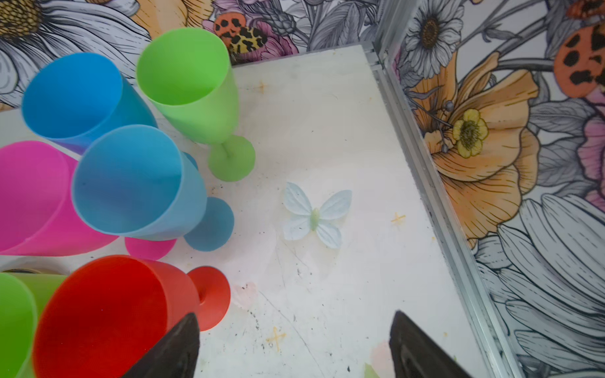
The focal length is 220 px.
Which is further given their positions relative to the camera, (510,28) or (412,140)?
(412,140)

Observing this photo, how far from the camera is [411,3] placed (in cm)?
38.9

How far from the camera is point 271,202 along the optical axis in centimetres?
33.3

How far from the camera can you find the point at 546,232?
0.264 metres

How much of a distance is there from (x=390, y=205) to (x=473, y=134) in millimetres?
150

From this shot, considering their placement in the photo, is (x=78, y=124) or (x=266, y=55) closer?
(x=78, y=124)

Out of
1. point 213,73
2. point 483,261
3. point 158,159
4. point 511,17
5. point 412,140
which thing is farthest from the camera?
point 412,140

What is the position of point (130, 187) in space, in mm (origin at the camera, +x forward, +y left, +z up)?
(204, 162, 1)

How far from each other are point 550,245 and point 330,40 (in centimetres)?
44.3

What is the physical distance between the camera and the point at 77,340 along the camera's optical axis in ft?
0.488

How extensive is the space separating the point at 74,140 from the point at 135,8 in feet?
0.827

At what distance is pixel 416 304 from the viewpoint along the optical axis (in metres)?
0.296

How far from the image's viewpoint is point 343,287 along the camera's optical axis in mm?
299

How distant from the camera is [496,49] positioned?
0.284 meters

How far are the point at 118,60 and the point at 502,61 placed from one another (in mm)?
555

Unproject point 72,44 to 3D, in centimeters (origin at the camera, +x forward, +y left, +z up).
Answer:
(33.1, 34.8, 20.4)

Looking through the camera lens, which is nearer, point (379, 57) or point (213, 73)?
point (213, 73)

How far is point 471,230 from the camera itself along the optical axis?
1.195 feet

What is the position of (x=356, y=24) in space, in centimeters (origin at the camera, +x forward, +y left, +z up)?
(43.0, -10.0, 28.6)

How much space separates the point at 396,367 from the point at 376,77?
0.430 meters

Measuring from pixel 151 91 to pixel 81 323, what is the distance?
0.182 m

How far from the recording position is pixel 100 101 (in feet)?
0.751

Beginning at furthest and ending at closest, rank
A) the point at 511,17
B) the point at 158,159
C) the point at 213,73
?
the point at 511,17
the point at 213,73
the point at 158,159
